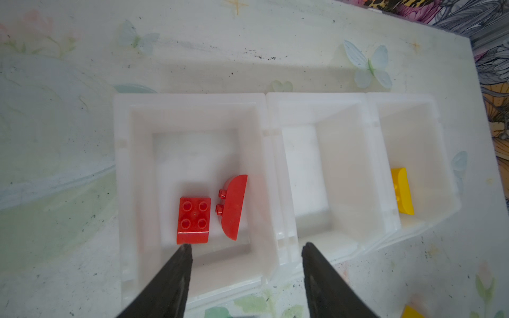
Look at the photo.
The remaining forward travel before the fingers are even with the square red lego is 2.9 in.
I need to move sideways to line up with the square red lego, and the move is 2.2 in left.
